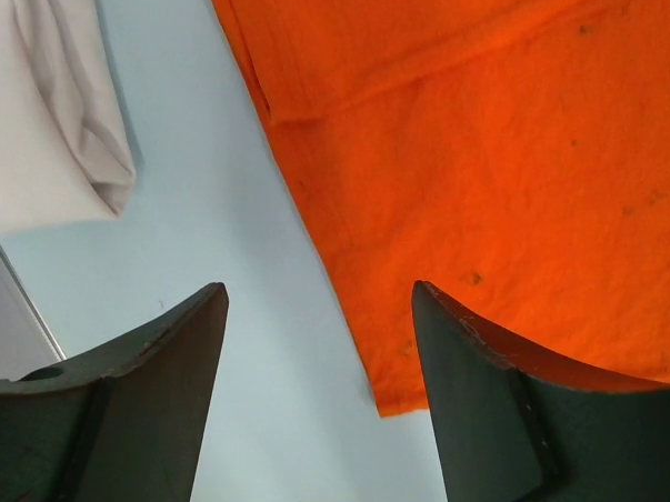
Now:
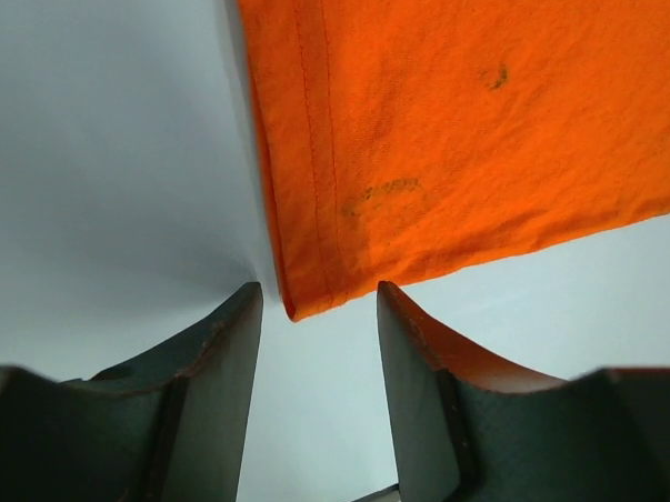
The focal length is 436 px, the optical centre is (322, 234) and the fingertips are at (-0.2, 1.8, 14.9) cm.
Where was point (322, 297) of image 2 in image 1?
[394, 404]
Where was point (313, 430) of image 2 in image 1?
out of view
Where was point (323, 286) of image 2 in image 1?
[394, 398]
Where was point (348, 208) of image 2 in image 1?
[401, 351]
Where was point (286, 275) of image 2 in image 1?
[373, 387]
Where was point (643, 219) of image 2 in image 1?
out of view
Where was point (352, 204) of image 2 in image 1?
[403, 349]
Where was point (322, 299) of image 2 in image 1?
[394, 405]
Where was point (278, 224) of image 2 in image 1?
[362, 357]
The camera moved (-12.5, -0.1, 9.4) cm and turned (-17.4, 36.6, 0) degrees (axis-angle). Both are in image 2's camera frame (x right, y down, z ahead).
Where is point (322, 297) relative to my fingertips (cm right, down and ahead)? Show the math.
Match in image 1: (394, 404)
Lens distortion: small
With the camera's turn undone = (394, 404) rotated by (17.4, -36.6, 0) degrees = (101, 269)
Disparity in x = 101 − 322 = -221 px
Pixels from centre = 101 − 322 = -221 px
Depth = (focal length × move right − pixels from centre × move ahead) ÷ disparity = (436 × (-12.5) − (-221) × 9.4) ÷ (-221) = (-5450 − (-2077.4)) ÷ (-221) = -3372.6 ÷ (-221) = 15.3 cm
Right of the camera = (x − centre x) × depth ÷ focal length = (322 − 322) × 15.3 ÷ 436 = 0.0 cm
Down from the camera = (y − centre y) × depth ÷ focal length = (297 − 234) × 15.3 ÷ 436 = 2.2 cm
Offset = (right, down, depth) − fingertips = (0.0, 2.2, 15.3) − (-0.2, 1.8, 14.9) = (0.2, 0.4, 0.4) cm
Is that point where the fingertips would close? yes
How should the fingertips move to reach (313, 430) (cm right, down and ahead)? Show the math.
Match in image 1: out of view, so can't triangulate
Depth by eye ≈ 22.5 cm
Right of the camera = (x − centre x) × depth ÷ focal length = (313 − 322) × 22.5 ÷ 436 = -0.5 cm
Down from the camera = (y − centre y) × depth ÷ focal length = (430 − 234) × 22.5 ÷ 436 = 10.1 cm
Offset = (right, down, depth) − fingertips = (-0.5, 10.1, 22.5) − (-0.2, 1.8, 14.9) = (-0.3, 8.3, 7.6) cm
Is that point where the fingertips would close? no
